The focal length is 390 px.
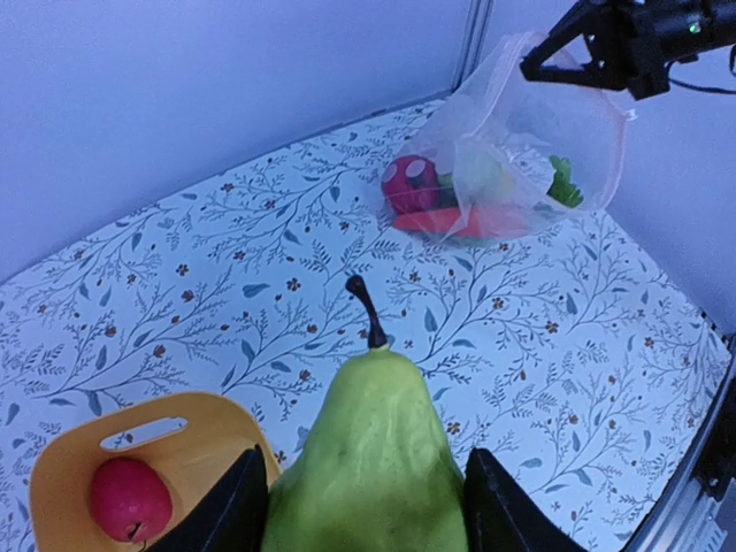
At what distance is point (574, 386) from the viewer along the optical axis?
395 mm

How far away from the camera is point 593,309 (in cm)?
45.6

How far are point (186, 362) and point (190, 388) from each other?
0.029 m

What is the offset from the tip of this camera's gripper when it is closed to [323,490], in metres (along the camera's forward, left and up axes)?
(-0.013, 0.010, 0.001)

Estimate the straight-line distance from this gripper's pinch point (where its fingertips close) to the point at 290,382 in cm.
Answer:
30.4

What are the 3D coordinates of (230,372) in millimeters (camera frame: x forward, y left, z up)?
(382, 139, -105)

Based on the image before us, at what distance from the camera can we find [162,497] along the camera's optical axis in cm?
26.5

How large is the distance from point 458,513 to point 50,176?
21.64 inches

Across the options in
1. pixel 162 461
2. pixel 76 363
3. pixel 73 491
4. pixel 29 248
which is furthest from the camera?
pixel 29 248

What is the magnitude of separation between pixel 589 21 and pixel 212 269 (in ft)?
1.484

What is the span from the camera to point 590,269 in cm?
49.4

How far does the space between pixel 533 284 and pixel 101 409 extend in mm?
533

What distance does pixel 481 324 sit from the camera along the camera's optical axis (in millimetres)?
435

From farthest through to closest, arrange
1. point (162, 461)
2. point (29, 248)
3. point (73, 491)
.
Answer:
point (29, 248) → point (162, 461) → point (73, 491)

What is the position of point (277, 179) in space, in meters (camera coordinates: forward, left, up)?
(0.543, 0.124, 0.130)

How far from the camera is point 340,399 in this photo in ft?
0.305

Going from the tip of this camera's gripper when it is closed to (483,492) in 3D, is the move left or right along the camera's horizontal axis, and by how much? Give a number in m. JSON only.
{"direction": "right", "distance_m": 0.026}

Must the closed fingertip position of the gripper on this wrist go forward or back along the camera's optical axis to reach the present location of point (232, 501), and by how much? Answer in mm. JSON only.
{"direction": "back", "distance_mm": 26}

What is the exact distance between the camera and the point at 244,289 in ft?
1.439

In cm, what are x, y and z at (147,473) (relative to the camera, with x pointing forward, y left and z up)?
(27.2, 18.6, -17.4)

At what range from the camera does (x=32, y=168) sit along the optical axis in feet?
1.166

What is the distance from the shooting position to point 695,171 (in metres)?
0.444

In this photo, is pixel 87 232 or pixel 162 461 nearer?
pixel 162 461

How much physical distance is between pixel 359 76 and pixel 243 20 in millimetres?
238

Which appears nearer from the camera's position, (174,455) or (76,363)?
(174,455)

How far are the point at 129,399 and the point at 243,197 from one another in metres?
0.304
